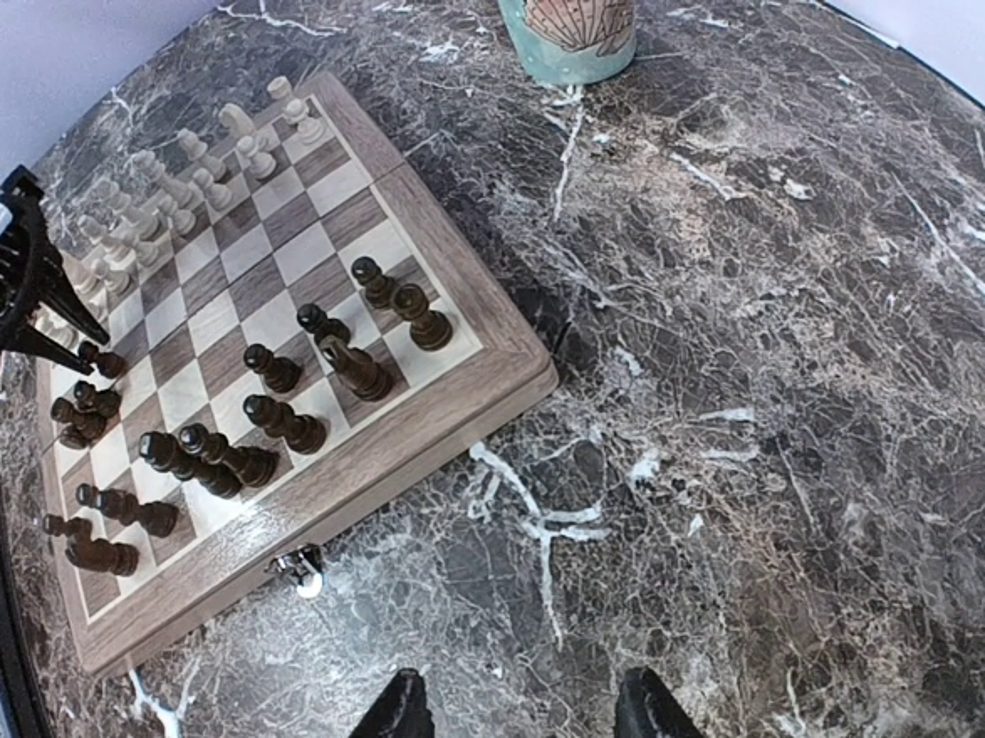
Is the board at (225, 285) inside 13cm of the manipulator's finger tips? no
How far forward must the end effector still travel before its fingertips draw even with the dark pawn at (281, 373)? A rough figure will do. about 16cm
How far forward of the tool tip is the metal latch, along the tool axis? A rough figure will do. about 12cm
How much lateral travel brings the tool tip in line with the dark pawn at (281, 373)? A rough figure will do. left by 11cm
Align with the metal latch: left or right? left
